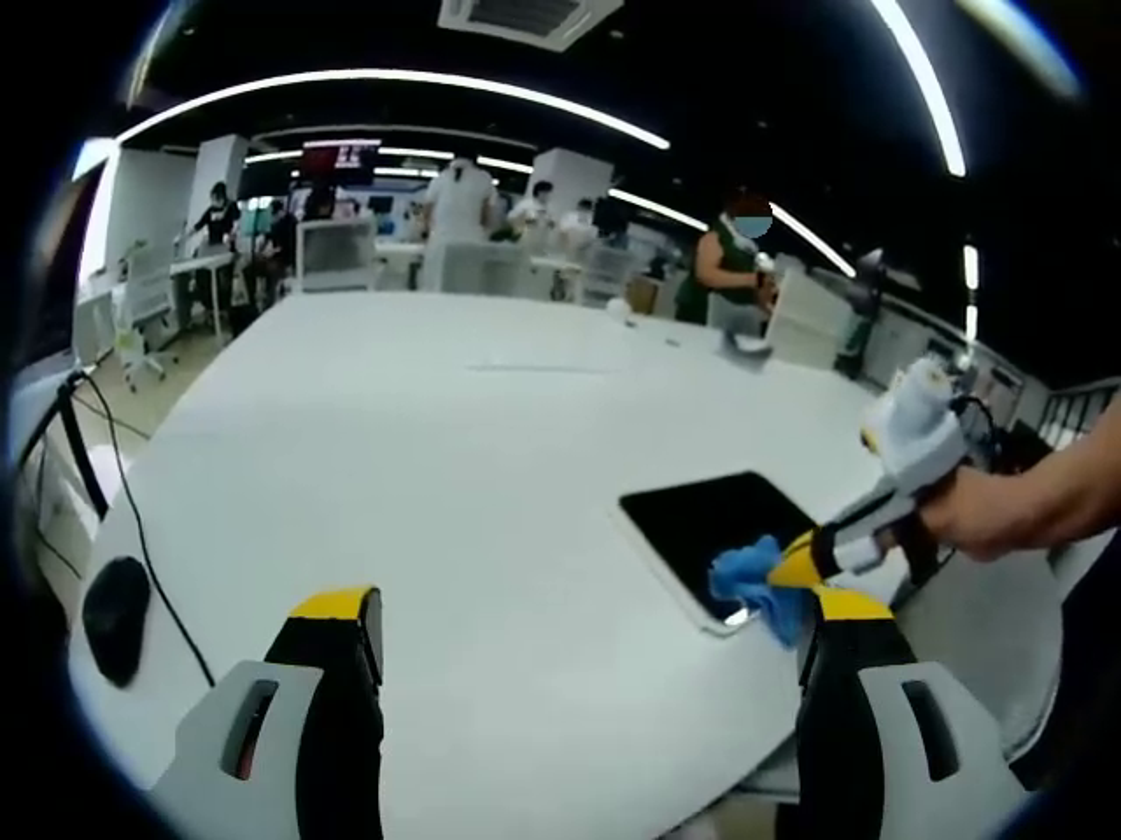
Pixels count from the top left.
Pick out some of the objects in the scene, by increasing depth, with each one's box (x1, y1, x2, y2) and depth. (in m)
- black tablet: [620, 472, 814, 623], 0.327 m
- white office chair: [296, 217, 384, 292], 1.496 m
- white office chair: [438, 242, 532, 296], 1.643 m
- white office chair: [706, 292, 769, 338], 1.652 m
- white office chair: [575, 243, 638, 308], 3.305 m

